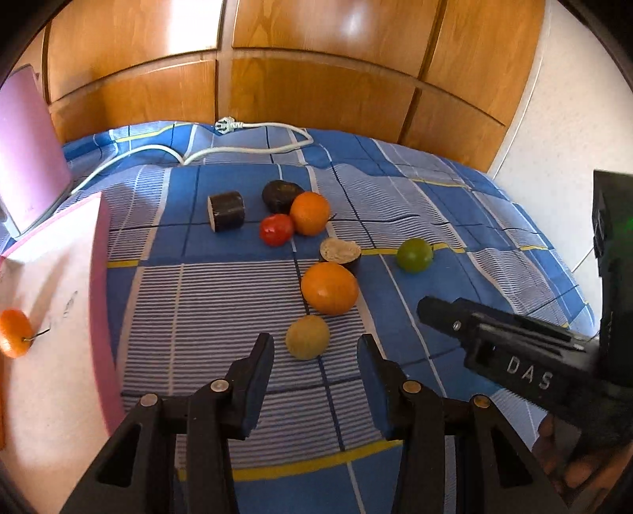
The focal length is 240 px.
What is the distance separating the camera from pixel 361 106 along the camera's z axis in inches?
14.98

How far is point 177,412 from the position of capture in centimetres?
6.5

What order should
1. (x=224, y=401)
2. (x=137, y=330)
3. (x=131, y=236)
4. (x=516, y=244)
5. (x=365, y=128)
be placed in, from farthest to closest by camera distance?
(x=365, y=128) > (x=516, y=244) > (x=131, y=236) > (x=137, y=330) > (x=224, y=401)

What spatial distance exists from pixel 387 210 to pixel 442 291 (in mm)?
116

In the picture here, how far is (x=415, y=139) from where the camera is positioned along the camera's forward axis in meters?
0.46

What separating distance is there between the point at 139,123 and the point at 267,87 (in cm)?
23.9

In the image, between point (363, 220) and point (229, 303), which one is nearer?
point (229, 303)

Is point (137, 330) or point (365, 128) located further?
point (365, 128)

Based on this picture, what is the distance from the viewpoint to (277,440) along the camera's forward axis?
0.11 meters

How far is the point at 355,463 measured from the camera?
0.337 feet

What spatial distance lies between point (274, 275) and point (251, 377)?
0.10 meters

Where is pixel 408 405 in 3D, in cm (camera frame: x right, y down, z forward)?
(3.1, 4.3, 6.7)

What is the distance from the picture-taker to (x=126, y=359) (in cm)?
11.3

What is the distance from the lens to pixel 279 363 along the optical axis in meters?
0.14

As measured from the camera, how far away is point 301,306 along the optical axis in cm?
16.7

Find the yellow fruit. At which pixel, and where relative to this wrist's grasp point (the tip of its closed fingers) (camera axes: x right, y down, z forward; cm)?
(307, 336), offset (-0.3, 0.0, 0.4)

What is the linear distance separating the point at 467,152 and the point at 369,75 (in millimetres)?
359

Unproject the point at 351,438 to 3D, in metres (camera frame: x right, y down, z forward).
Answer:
(0.021, 0.091, 0.113)
